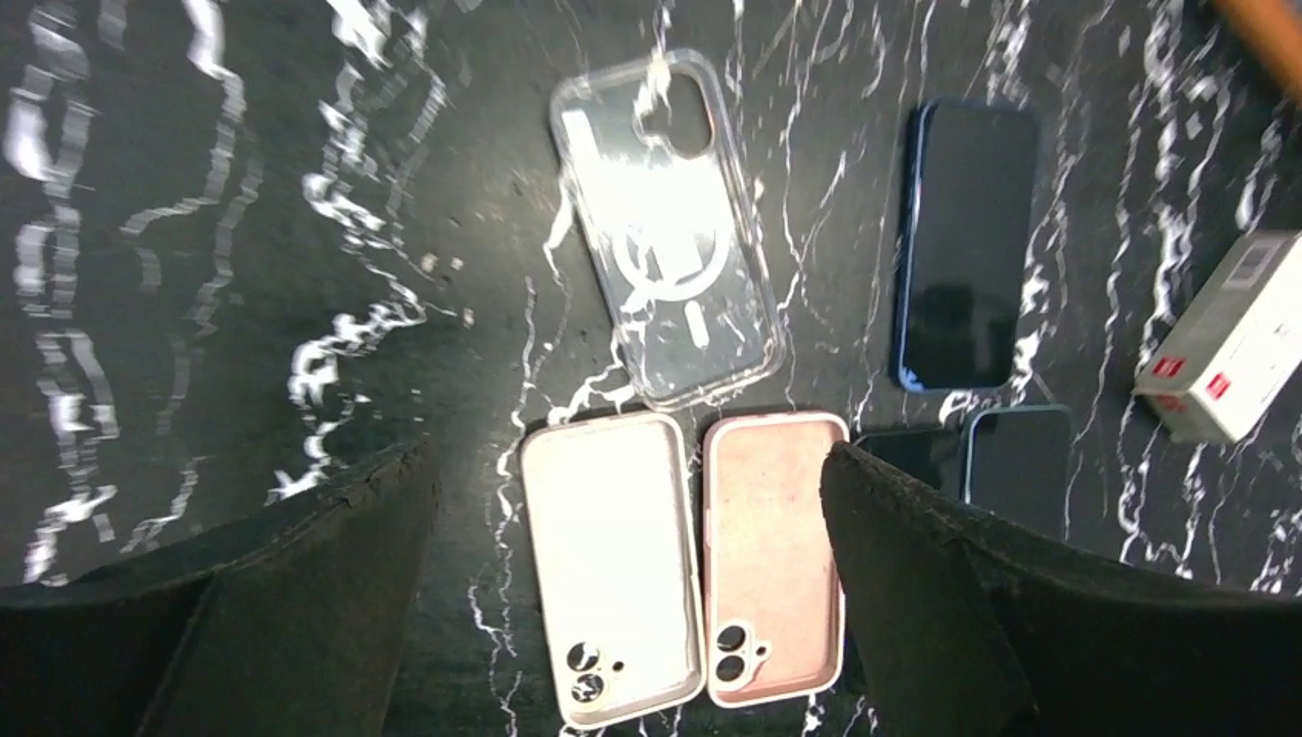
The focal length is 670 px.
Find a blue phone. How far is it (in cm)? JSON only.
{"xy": [1018, 438], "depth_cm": 37.0}
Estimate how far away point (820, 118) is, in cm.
31.6
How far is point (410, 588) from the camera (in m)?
0.13
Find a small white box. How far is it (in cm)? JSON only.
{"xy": [1222, 364], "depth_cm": 36.1}
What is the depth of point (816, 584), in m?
0.35
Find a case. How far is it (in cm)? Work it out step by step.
Pixel: (667, 211)
Edges: (623, 66), (716, 394)
Apparent size = sqrt((716 - 623)**2 + (394 - 66)**2) = 341 px
True size ~ 15.5 cm
Depth = focal length * true size / apparent size = 670 * 15.5 / 341 = 30.5 cm
